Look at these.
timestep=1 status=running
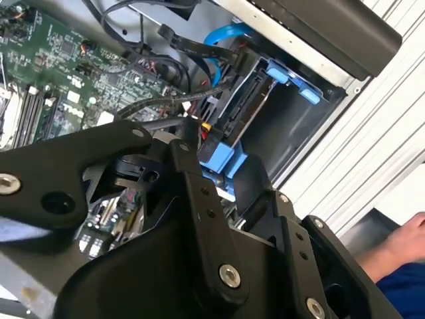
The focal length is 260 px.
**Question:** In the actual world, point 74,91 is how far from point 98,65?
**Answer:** Roughly 48 millimetres.

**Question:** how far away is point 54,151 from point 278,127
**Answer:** Roughly 226 millimetres.

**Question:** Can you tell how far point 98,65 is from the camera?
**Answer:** Roughly 312 millimetres.

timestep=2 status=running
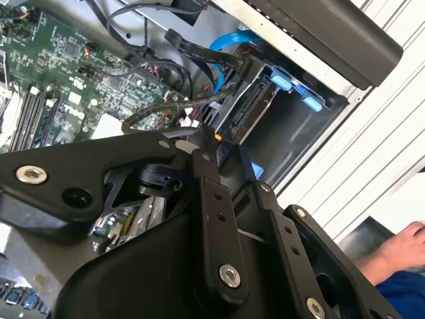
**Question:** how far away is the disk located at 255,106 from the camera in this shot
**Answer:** Roughly 209 millimetres.

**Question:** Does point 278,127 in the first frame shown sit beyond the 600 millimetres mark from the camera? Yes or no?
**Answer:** No.

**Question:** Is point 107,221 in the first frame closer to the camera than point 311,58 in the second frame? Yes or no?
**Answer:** No.

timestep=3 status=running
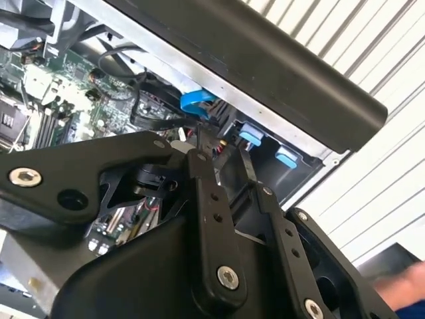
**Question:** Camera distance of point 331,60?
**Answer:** Roughly 295 millimetres.

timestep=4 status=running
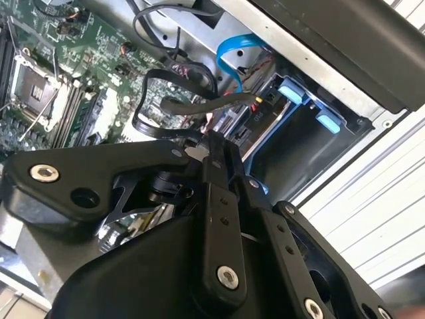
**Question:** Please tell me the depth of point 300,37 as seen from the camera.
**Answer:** Roughly 142 millimetres.

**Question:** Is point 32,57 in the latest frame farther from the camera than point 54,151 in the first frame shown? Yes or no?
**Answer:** Yes.

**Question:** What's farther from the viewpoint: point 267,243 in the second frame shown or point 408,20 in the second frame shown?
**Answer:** Point 408,20 in the second frame shown.

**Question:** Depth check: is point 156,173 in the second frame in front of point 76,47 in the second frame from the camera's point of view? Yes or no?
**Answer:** Yes.

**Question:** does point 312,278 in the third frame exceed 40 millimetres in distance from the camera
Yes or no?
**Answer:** Yes.

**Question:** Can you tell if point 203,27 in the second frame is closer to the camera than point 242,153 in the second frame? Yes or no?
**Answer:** No.

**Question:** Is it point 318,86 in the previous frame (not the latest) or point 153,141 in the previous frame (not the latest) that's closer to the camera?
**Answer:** Point 153,141 in the previous frame (not the latest).

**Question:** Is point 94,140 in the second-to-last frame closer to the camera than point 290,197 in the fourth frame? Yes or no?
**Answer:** Yes.

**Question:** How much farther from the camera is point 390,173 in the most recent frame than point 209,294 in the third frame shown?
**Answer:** 269 millimetres.

